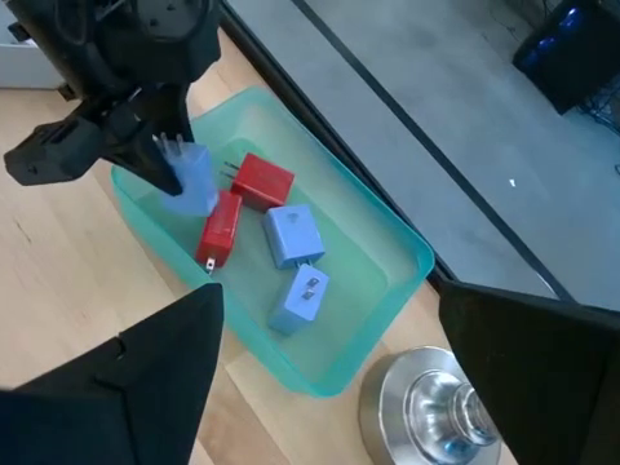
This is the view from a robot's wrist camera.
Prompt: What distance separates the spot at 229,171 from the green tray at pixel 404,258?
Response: Roughly 0.21 m in a straight line.

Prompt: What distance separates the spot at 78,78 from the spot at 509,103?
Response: Roughly 2.45 m in a straight line.

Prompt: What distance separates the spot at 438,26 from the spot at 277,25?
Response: Roughly 1.03 m in a straight line.

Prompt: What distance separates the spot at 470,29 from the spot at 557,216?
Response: Roughly 1.26 m in a straight line.

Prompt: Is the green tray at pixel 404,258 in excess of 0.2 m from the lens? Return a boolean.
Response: true

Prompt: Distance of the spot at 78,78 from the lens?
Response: I'd estimate 0.25 m.

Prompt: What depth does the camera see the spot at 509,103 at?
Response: Estimated at 2.29 m.

